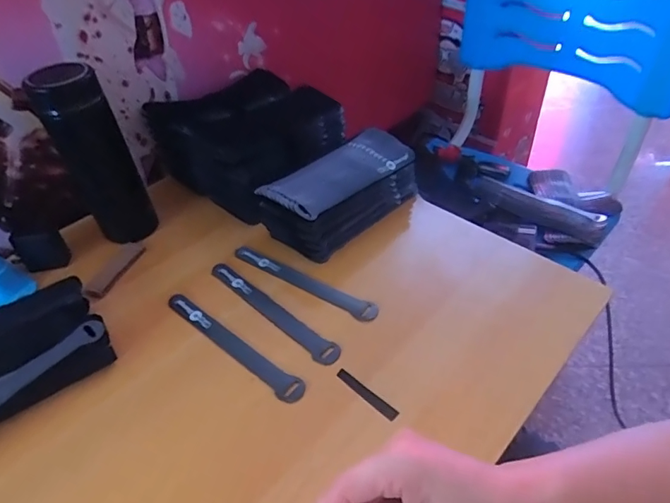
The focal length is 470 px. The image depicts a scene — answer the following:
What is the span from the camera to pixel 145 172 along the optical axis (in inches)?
31.04

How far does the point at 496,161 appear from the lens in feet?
3.174

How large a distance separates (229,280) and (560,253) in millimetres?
513

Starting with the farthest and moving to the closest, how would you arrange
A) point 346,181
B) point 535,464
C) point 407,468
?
point 346,181, point 535,464, point 407,468

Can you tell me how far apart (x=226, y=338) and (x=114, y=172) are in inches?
10.89

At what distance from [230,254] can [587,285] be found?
1.455ft

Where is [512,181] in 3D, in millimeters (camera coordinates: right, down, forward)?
(344, -135, 897)

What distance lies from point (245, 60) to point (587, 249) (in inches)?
26.67

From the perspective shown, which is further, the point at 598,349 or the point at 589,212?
the point at 598,349

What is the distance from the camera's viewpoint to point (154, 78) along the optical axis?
2.438 ft

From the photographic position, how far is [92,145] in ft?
1.927

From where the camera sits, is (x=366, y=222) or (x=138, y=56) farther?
(x=138, y=56)

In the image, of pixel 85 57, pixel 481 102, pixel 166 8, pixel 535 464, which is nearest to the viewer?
pixel 535 464

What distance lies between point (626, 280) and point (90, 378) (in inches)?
58.54

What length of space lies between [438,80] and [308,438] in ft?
4.364

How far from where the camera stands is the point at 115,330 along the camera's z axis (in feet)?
1.717

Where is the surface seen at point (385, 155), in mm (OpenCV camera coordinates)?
(69, -131, 638)

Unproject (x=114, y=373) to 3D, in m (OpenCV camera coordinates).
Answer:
(-0.224, 0.124, 0.492)

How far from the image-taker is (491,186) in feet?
2.779

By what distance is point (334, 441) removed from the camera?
16.86 inches

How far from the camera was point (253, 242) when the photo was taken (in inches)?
24.49

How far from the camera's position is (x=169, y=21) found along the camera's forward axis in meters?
0.746
